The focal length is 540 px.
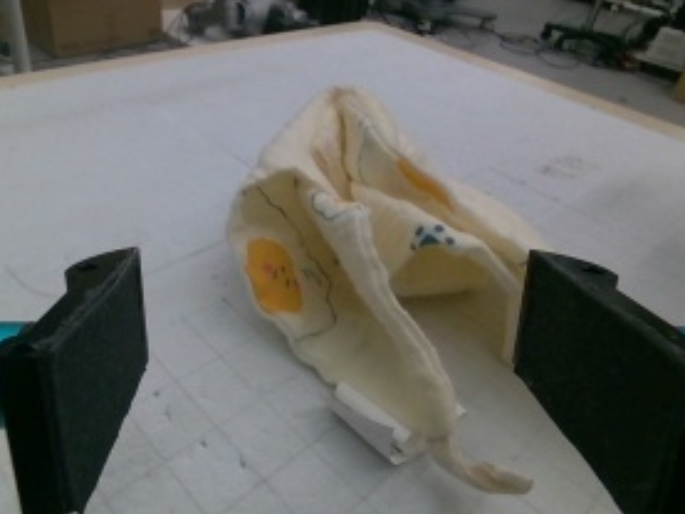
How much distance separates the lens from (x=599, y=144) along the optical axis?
16.86 inches

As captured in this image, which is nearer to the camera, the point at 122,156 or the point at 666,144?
the point at 122,156

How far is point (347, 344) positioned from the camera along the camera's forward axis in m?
0.208

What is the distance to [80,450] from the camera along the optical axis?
2.74 inches

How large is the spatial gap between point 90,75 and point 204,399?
0.316 m

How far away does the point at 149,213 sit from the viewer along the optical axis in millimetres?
261

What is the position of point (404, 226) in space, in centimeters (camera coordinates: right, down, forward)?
(2.1, -1.1, 19.2)

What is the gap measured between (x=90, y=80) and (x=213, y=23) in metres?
2.292

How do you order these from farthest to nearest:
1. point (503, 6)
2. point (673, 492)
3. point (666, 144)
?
point (503, 6), point (666, 144), point (673, 492)

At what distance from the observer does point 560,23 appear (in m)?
3.676

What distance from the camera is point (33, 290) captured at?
20.6cm

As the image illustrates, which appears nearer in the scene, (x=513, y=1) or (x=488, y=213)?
(x=488, y=213)

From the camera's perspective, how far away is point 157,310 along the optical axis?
8.25 inches

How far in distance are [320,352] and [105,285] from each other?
128 mm

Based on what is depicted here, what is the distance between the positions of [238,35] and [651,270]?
2.436 metres

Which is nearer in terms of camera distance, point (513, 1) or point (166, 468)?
point (166, 468)

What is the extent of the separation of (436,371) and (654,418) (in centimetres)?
10.2

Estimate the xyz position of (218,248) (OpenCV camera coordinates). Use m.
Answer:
(-0.058, -0.004, 0.248)

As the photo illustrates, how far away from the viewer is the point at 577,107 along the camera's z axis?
494 mm

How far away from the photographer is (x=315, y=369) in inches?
7.92

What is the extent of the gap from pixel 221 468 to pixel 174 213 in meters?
0.143

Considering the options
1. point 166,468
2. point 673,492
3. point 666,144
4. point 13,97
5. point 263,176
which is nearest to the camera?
point 673,492

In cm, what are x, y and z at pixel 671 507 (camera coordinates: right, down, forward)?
(4.1, 3.1, 7.2)
